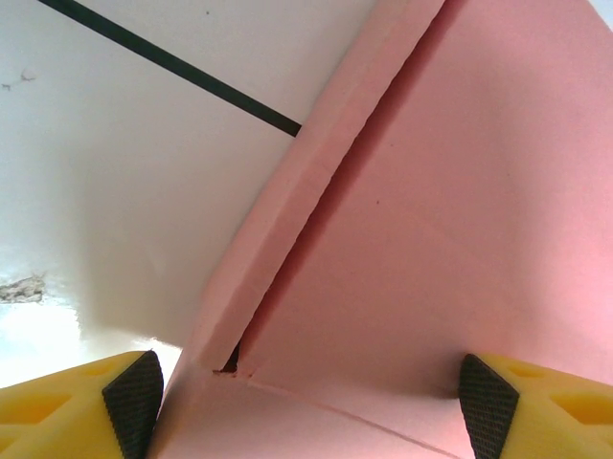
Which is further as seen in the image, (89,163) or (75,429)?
(89,163)

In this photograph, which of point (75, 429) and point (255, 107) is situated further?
point (255, 107)

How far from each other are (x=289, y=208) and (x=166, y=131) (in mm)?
44

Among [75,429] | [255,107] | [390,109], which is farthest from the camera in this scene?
[255,107]

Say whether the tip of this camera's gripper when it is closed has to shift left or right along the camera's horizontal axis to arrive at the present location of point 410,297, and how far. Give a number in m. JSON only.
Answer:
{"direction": "right", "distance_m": 0.023}

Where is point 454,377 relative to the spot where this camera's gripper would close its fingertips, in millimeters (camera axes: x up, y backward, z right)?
(-3, -3, 37)

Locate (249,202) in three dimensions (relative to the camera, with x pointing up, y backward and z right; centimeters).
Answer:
(0.8, -10.8, -1.6)

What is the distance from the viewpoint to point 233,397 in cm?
8.0

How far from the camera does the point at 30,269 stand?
0.318 feet

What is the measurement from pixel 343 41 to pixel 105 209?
7.9 centimetres

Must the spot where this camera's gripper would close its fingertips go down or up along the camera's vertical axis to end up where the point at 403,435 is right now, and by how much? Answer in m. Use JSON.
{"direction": "down", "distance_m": 0.018}

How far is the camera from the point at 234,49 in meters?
0.098

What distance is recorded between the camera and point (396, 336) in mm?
88

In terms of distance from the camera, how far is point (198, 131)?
3.96 inches

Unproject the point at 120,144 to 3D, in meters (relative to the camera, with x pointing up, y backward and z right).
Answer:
(0.022, -0.096, -0.047)

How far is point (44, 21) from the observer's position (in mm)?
86

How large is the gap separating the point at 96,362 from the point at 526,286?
0.108 metres

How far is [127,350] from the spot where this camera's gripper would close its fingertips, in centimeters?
5.5

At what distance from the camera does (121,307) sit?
0.346ft

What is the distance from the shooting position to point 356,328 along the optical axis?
0.085 metres

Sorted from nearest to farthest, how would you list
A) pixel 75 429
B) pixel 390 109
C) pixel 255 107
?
pixel 75 429 → pixel 390 109 → pixel 255 107

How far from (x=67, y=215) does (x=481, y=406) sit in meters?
0.110

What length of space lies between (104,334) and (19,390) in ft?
0.118

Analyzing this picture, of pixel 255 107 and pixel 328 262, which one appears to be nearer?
pixel 328 262

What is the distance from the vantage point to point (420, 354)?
9.2 cm

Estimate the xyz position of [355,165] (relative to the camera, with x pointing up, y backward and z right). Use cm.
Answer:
(1.4, -8.2, 1.1)

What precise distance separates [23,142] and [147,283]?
46mm
